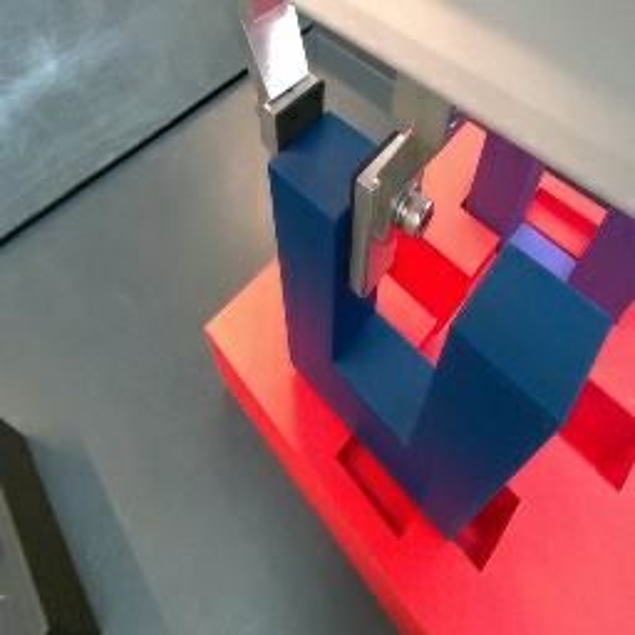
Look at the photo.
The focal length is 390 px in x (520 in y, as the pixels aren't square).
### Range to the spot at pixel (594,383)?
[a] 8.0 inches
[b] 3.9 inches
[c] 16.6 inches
[a]

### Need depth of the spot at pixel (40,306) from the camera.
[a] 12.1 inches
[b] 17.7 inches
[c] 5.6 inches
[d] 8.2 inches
[a]

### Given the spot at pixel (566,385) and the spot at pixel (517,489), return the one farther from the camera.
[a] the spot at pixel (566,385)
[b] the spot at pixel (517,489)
[b]

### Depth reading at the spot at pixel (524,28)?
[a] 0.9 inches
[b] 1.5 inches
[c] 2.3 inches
[c]

